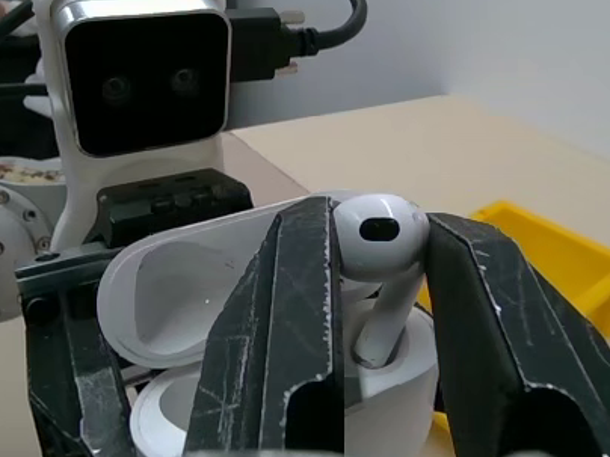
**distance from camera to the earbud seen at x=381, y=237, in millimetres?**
94 mm from the camera.

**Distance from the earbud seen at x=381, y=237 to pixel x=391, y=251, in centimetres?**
Straight line: 0.3 cm.

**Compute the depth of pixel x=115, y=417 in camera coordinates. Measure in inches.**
4.4 in.

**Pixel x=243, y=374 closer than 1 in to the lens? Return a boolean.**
False

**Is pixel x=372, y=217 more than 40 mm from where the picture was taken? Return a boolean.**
True

